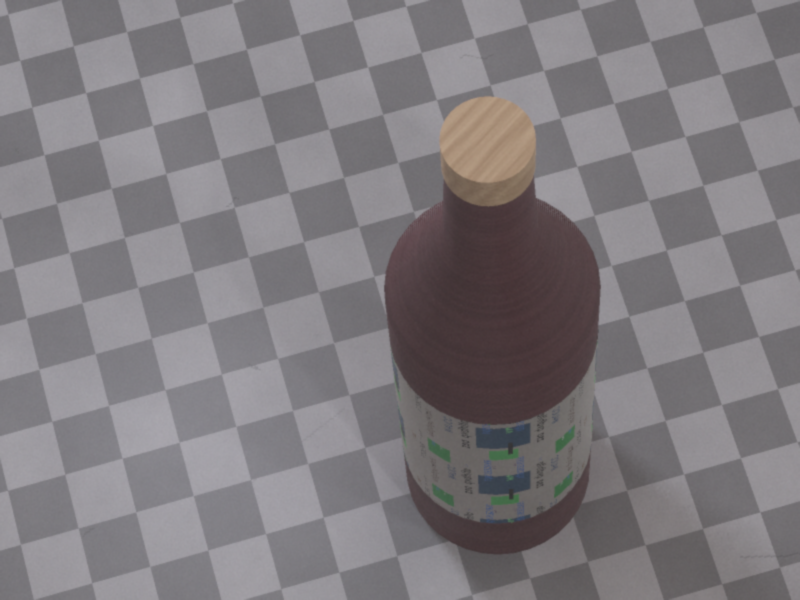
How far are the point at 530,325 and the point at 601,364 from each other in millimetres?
223

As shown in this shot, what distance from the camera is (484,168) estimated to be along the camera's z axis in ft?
2.726

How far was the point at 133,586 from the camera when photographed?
1097mm

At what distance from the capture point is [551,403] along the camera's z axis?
0.955 meters

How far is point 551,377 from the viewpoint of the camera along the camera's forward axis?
932mm

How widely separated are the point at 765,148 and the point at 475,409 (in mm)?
275

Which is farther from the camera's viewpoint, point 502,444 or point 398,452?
point 398,452

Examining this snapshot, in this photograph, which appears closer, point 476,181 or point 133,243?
point 476,181

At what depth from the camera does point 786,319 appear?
113.1 cm

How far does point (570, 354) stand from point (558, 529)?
182 mm

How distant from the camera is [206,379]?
1.132 meters

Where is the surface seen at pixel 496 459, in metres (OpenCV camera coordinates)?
(0.036, 0.059, 0.991)

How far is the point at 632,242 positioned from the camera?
1.149m

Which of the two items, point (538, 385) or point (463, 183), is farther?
point (538, 385)

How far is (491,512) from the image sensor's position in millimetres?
1047

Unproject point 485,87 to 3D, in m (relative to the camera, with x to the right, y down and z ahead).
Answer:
(0.038, -0.094, 1.181)

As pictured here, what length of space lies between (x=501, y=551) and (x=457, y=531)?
23mm
